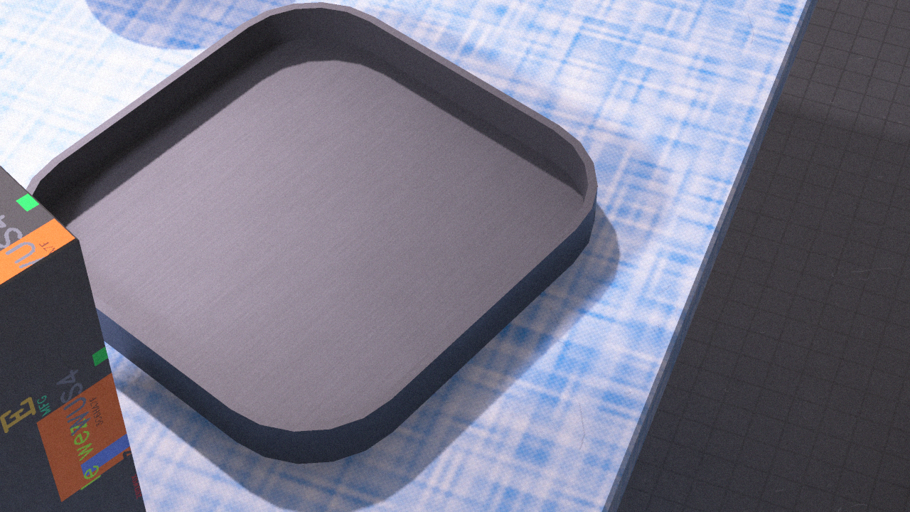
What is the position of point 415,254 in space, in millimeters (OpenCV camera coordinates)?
(-18, -1, 805)

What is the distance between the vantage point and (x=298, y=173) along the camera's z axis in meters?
0.838

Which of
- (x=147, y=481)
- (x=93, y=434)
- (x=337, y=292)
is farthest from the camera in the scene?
(x=337, y=292)

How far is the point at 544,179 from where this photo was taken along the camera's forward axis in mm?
836

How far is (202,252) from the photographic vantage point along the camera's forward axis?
31.69 inches

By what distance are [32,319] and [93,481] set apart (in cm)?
9.8

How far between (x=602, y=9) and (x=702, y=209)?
149 millimetres

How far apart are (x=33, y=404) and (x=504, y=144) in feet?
1.106

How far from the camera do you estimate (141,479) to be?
72.7 cm

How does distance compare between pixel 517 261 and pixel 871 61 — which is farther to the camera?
pixel 871 61

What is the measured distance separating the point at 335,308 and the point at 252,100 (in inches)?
5.63

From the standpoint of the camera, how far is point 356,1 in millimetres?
925

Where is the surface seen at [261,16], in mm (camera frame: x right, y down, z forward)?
(-99, -122, 882)

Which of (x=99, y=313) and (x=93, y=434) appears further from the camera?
(x=99, y=313)

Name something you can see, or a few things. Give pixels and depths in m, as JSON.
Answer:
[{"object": "tray", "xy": [318, 226], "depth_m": 0.816}]

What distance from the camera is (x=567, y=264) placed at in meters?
0.801

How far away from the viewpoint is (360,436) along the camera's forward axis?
72.7 cm

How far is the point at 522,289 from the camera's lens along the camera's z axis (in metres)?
0.774
